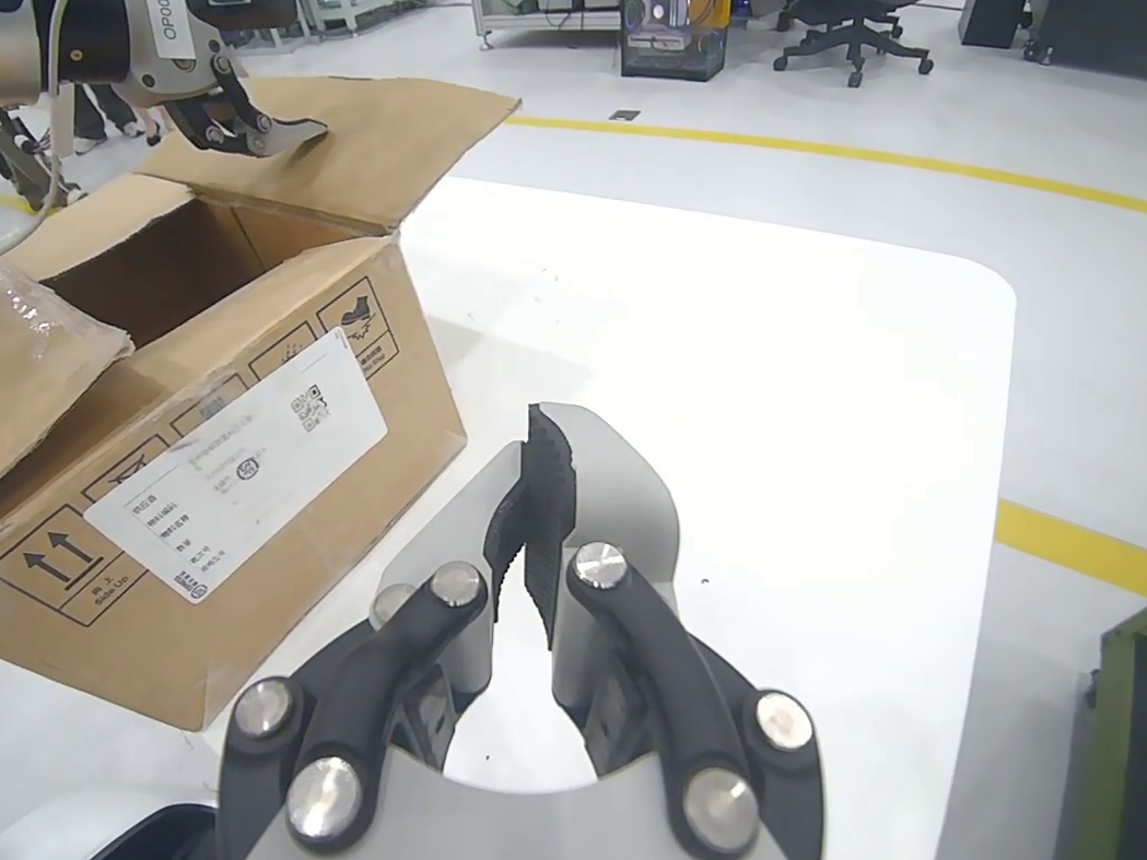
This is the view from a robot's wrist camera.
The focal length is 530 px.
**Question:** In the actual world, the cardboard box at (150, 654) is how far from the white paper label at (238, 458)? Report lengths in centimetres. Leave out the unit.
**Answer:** 9.9

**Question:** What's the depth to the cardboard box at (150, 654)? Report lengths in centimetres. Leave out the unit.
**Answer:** 23.6

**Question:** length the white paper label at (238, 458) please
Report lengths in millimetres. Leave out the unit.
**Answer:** 126

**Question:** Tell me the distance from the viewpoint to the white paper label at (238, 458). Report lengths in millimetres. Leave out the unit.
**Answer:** 235

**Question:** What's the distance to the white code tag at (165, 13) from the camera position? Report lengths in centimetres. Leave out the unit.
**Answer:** 23.0

